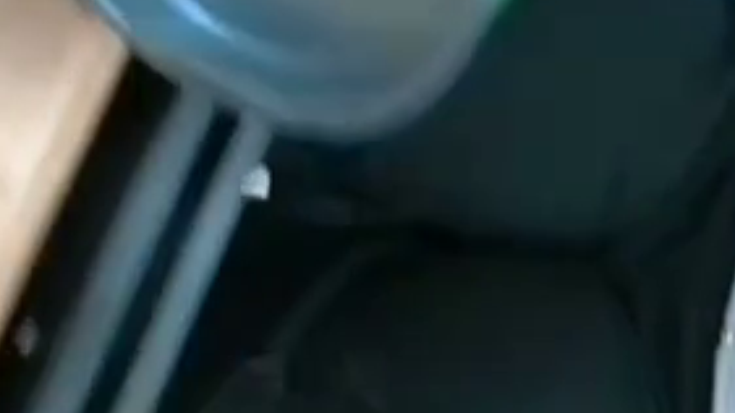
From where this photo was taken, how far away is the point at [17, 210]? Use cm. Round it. 11 cm.
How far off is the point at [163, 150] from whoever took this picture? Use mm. 126 mm.
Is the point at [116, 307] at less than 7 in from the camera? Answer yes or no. Yes.
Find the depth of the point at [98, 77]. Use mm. 117 mm.
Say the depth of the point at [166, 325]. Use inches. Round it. 5 in.
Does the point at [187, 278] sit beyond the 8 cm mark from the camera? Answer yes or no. Yes.
